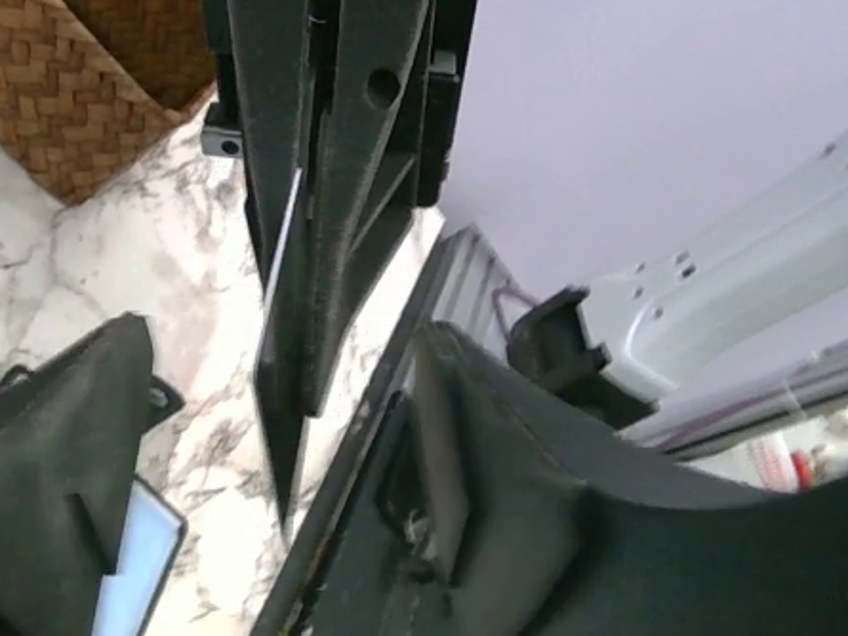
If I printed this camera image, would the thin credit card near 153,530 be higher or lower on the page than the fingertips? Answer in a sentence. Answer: In the camera image, the thin credit card near 153,530 appears lower than the fingertips.
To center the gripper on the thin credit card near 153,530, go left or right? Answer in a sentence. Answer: It's left for the thin credit card near 153,530.
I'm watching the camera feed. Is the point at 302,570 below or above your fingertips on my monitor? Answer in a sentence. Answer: The point at 302,570 appears below the fingertips in the picture.
